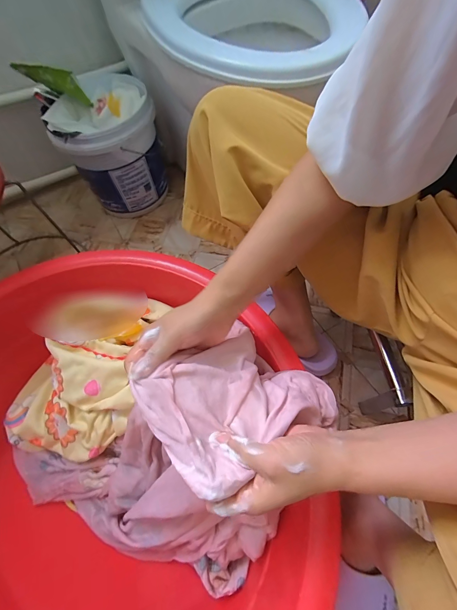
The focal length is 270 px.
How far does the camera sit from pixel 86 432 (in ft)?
1.51

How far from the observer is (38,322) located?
1.745ft

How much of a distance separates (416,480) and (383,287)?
0.22 meters

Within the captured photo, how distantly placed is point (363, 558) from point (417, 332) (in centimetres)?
33.6

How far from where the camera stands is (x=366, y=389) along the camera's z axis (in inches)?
22.68

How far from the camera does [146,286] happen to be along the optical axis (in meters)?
0.52

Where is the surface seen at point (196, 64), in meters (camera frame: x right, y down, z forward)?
(-0.053, -0.381, 0.441)

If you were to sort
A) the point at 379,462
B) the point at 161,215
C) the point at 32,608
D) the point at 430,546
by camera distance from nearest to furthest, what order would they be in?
1. the point at 379,462
2. the point at 430,546
3. the point at 32,608
4. the point at 161,215

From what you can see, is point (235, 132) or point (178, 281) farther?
point (178, 281)

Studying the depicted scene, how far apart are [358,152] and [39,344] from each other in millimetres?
633

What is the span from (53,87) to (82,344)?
1.861ft

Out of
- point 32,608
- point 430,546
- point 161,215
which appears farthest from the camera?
point 161,215

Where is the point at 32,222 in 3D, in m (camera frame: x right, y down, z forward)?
(-0.613, -0.255, 0.841)

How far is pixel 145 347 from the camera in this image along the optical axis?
0.29m

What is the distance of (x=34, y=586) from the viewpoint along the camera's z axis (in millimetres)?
437

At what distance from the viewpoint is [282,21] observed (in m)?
0.61

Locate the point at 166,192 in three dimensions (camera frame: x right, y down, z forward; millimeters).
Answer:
(-194, -349, 857)

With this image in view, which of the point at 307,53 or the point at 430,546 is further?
the point at 307,53

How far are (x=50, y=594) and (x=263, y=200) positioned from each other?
2.297ft

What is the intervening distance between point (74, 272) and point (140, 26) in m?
0.54

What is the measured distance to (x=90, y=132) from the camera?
0.60 metres

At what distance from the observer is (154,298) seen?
538 mm
